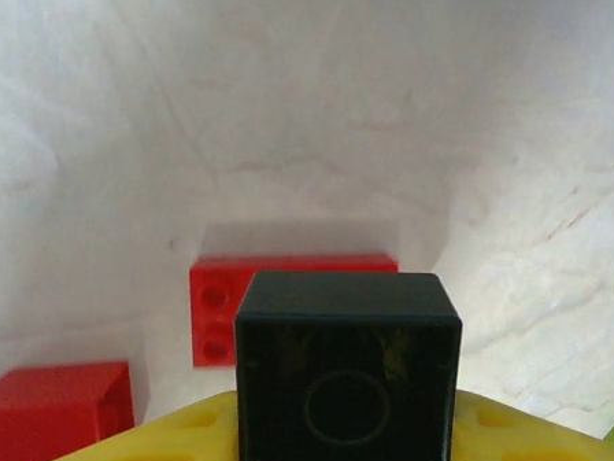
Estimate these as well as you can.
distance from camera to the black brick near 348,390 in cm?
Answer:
I'd say 8 centimetres.
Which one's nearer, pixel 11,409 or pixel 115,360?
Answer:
pixel 11,409
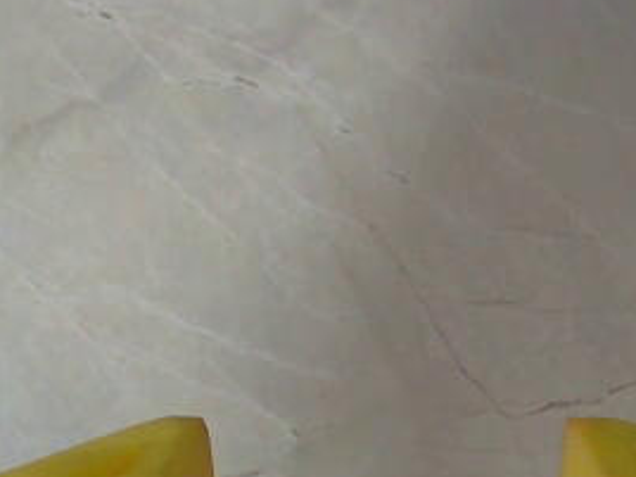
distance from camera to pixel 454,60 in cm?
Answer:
I'd say 20 centimetres.
